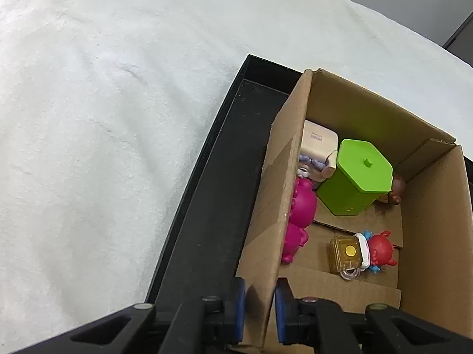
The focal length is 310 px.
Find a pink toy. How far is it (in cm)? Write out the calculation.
Position in the image: (295, 236)
Opposite edges: (292, 261), (298, 226)
Apparent size = √((298 - 292)² + (261 - 226)²) = 36 px
Physical size ≈ 2.5 cm
Distance = focal length × physical size / apparent size = 310 × 2.5 / 36 = 21.5 cm
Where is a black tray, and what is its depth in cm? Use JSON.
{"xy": [202, 249], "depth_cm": 22.6}
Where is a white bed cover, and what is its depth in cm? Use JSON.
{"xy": [83, 70], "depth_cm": 26.1}
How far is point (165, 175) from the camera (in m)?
0.241
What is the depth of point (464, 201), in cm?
20.2
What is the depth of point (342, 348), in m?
0.071
